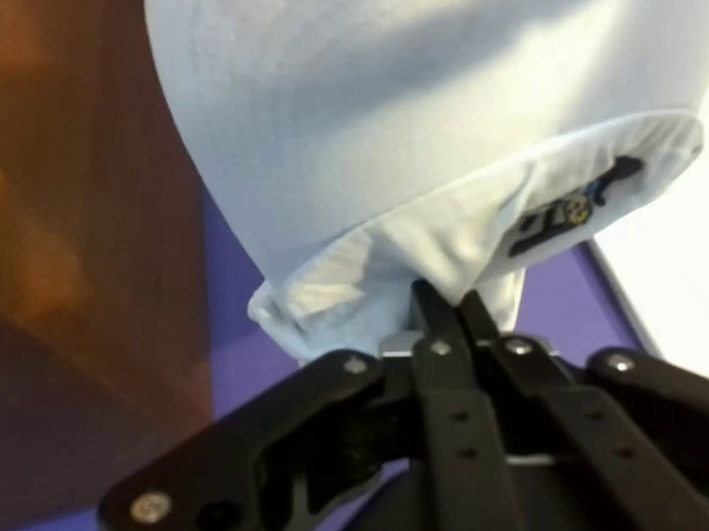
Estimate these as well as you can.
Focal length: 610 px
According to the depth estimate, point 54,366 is 28.3 cm from the camera.
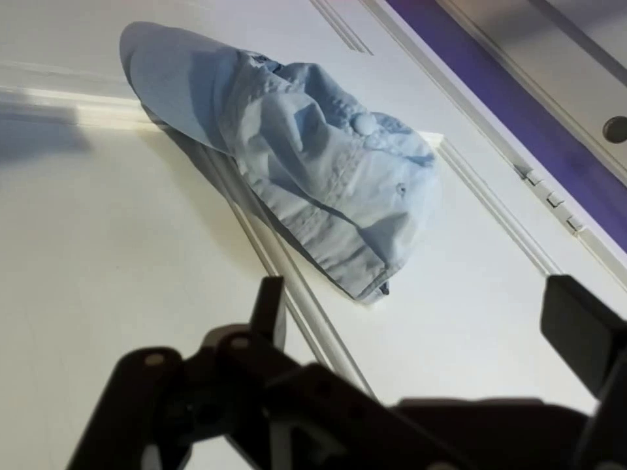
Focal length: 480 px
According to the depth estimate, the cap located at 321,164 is 28.8 cm from the camera.
